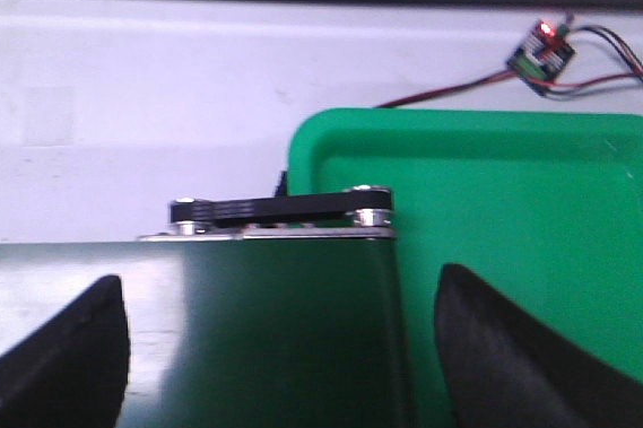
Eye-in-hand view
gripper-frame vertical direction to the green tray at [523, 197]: down
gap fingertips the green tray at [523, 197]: 12 inches
